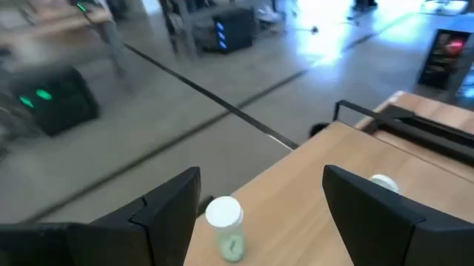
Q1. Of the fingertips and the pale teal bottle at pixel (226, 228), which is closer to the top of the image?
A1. the fingertips

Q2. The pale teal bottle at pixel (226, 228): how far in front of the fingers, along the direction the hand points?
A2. about 4 centimeters

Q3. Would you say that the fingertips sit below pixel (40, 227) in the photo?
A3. no

